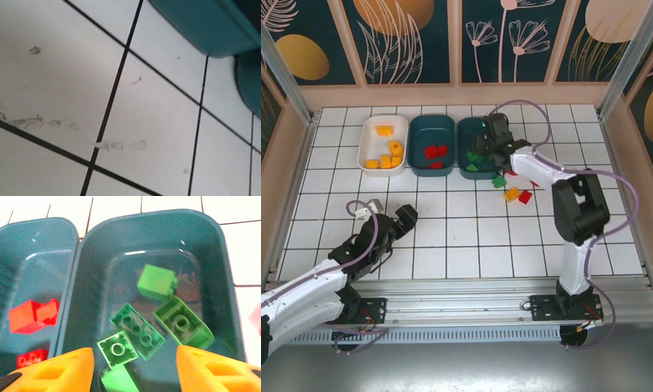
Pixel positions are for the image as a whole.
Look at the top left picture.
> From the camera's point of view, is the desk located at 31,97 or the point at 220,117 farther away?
the point at 220,117
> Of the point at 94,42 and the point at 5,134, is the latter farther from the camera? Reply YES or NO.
NO
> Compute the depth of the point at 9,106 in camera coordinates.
about 160 millimeters
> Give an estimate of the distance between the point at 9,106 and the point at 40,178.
about 45 millimeters
